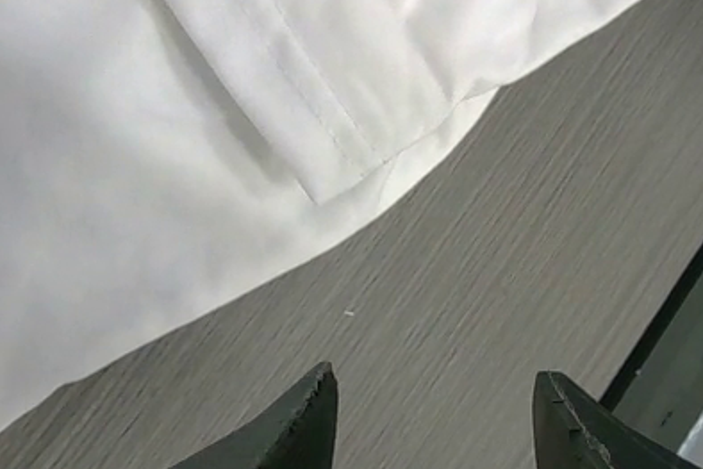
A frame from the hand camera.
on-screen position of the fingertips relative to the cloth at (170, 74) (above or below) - Below.
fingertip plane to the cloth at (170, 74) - 49 mm.
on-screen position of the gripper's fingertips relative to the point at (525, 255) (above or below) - Below.
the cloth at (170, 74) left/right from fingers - Left 56 mm.
